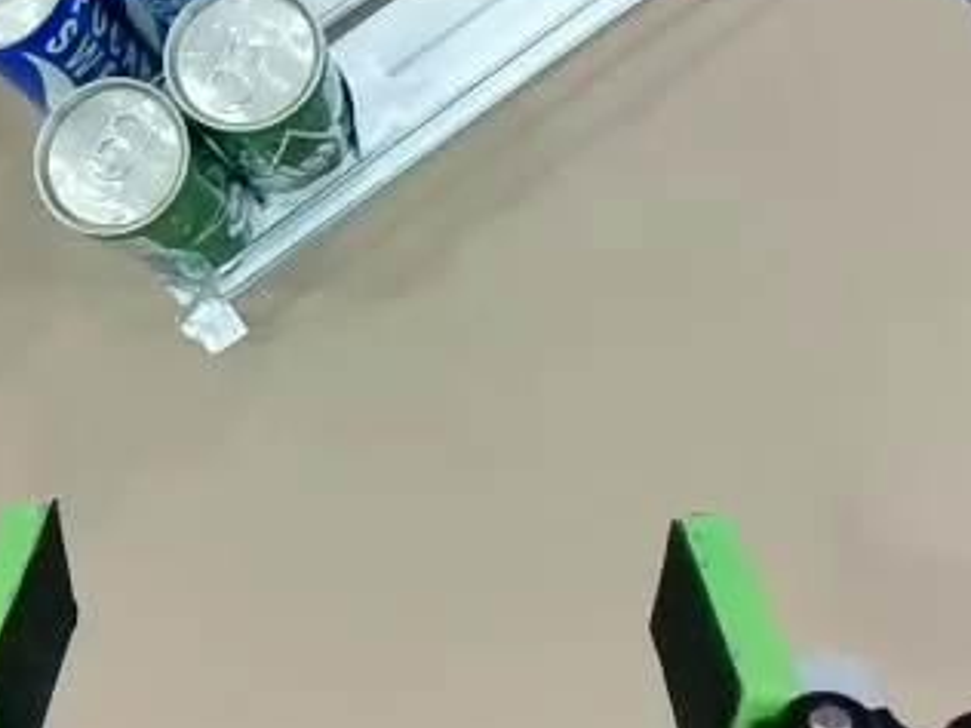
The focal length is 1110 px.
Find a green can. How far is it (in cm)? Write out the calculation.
Location: (247, 62)
Edges: (195, 122), (326, 49)
Size in pixels = √((326 - 195)² + (122 - 49)²) = 150 px
True size ≈ 4.8 cm
Depth = focal length · true size / size in pixels = 1110 · 4.8 / 150 = 35.5 cm
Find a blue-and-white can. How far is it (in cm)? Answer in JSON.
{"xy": [16, 1], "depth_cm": 36.1}
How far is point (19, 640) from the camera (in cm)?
11.8
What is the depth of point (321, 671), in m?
0.45
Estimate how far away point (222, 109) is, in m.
0.35
